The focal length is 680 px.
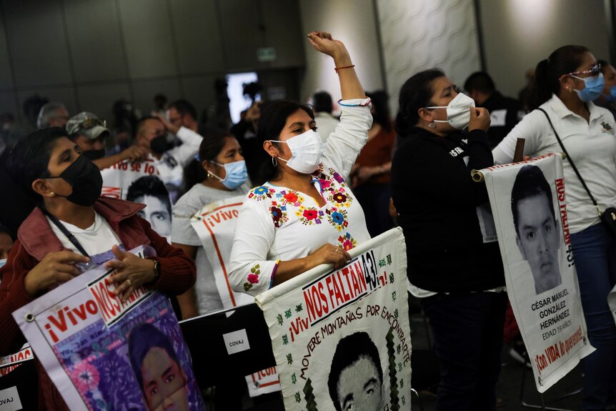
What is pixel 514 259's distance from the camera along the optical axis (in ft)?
8.65

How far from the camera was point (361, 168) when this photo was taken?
569cm

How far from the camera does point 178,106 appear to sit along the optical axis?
6.28 m

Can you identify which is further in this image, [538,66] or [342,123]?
[538,66]

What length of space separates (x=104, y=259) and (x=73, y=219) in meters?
0.17

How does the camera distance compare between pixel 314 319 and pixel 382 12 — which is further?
pixel 382 12

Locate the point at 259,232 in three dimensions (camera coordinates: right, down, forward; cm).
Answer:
(-16, 9, 234)

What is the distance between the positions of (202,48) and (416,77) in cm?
1056

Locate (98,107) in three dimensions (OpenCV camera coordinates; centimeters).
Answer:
(-365, -170, 1190)

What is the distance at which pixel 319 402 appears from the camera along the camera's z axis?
219 cm

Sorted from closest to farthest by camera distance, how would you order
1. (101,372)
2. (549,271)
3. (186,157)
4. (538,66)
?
(101,372) < (549,271) < (538,66) < (186,157)

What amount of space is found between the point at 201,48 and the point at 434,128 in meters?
10.7

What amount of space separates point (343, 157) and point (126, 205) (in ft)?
3.04

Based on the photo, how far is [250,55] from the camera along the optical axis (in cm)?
1337

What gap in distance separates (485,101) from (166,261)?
4.12 metres

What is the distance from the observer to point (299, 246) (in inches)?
92.7

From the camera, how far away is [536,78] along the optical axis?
339 centimetres

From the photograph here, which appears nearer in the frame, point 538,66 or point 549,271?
point 549,271

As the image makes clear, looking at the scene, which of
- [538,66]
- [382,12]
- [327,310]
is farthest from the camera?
[382,12]

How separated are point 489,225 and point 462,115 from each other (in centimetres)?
47

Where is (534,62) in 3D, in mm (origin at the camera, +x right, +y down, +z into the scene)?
(2896, -1824, 8727)

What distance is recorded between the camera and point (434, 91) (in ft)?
9.27

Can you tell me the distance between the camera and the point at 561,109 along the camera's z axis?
3164 millimetres
